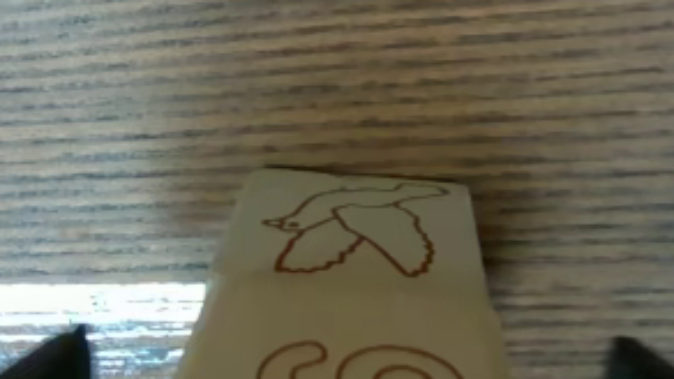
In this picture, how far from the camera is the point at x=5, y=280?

approx. 12.0 centimetres

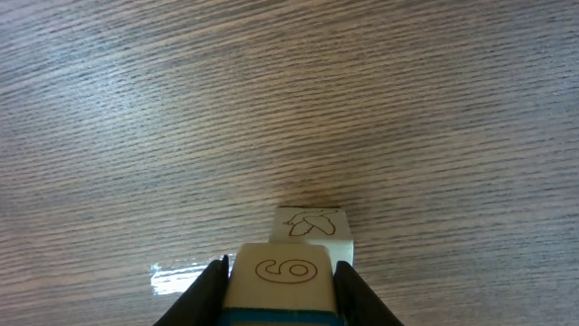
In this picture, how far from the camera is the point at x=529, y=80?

approx. 12.4 centimetres

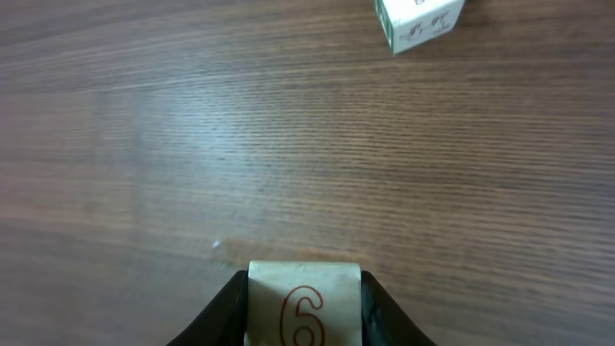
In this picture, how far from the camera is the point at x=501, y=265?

approx. 14.2 centimetres

